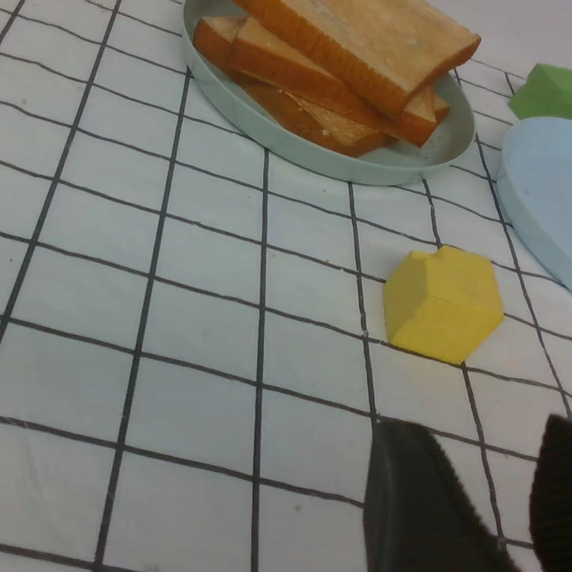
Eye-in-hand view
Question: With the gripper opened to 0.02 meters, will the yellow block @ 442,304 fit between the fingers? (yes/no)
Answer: no

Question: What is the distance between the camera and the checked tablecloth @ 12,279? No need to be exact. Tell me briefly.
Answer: The distance from the camera to the checked tablecloth @ 12,279 is 0.25 meters.

